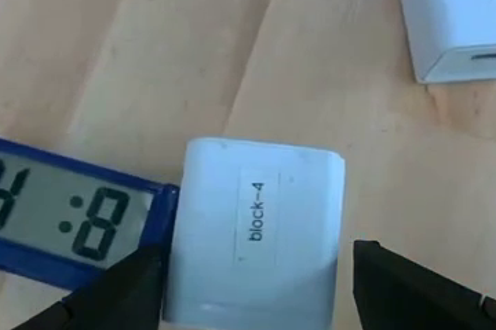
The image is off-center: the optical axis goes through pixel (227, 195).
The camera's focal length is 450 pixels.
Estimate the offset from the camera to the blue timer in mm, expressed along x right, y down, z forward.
(-51, 7, 123)

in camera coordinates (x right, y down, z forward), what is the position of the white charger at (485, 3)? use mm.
(67, -48, 114)

